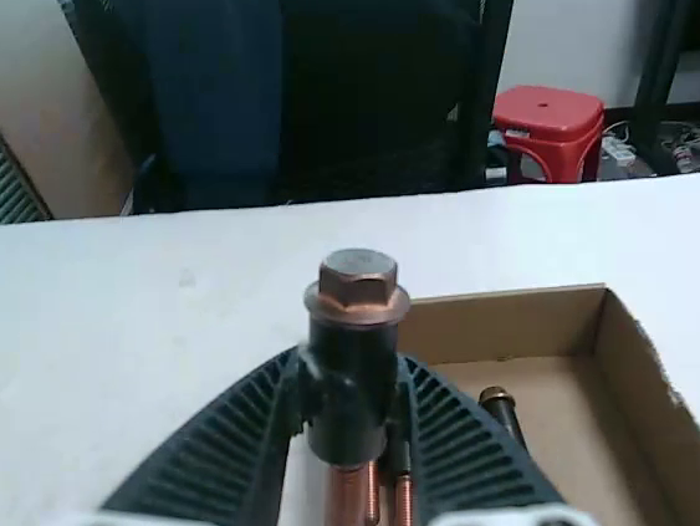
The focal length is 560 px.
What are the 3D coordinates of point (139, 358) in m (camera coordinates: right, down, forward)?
(-0.131, 0.060, 0.355)

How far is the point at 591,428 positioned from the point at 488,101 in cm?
44.1

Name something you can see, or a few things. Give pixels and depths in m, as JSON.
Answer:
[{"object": "red stool", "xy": [547, 116], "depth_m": 1.169}, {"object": "cardboard box", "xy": [607, 348], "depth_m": 0.300}]

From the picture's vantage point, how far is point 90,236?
483 millimetres

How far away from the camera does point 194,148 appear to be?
49.8 cm

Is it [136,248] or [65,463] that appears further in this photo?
[136,248]

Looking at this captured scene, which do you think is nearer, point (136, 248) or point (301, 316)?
point (301, 316)

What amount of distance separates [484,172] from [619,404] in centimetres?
45.4

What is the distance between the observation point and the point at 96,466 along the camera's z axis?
0.967 feet

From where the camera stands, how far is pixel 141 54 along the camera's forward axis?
496mm

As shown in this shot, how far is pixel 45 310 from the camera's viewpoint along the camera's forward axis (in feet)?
1.335

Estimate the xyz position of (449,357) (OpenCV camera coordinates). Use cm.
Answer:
(5.7, 5.4, 31.8)

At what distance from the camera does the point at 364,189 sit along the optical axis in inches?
26.98

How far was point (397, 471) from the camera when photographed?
0.258 meters

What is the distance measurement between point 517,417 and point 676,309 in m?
0.142

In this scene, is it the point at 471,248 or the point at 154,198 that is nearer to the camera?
the point at 471,248

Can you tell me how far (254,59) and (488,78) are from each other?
10.65 inches

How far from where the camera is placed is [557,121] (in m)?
1.142
